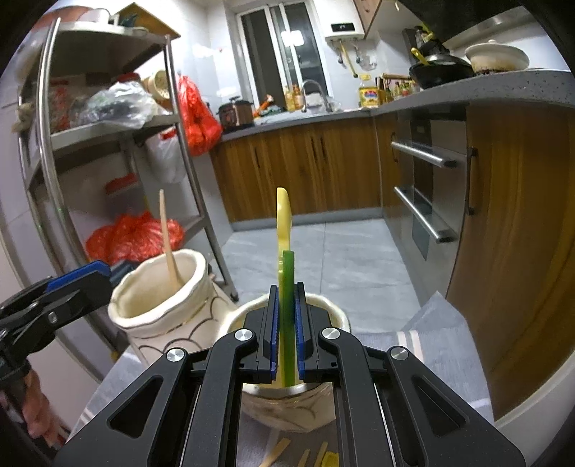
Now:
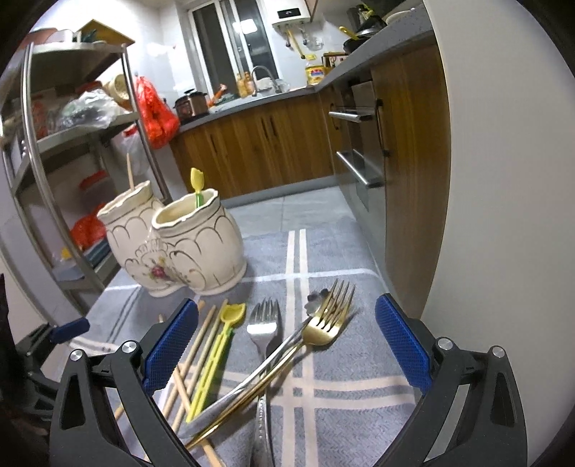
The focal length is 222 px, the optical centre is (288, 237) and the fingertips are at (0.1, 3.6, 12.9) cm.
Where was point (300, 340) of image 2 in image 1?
out of view
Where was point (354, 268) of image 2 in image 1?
[476, 399]
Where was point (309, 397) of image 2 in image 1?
out of view
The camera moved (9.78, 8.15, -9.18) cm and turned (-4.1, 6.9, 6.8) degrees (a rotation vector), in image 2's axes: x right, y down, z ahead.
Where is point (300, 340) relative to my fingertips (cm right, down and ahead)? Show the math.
Match in image 1: out of view, so can't triangulate
Depth by eye: about 16.4 cm
Right of the camera: about 1.0 cm
Down from the camera: about 8.2 cm
From the fingertips = (right, down, depth) - fingertips = (1.0, 8.2, 16.4) - (0.1, 3.6, 12.9) = (0.9, 4.6, 3.5) cm
If I closed now, would that point be between the fingertips? no
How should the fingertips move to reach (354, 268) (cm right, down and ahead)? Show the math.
Match in image 1: (476, 399)
Lens distortion: too large to triangulate
Depth by eye: about 21.8 cm
Right of the camera: about 6.8 cm
Down from the camera: about 3.2 cm
From the fingertips = (right, down, depth) - fingertips = (6.8, 3.2, 21.8) - (0.1, 3.6, 12.9) = (6.7, -0.4, 8.9) cm
If I closed now, would that point be between the fingertips? no
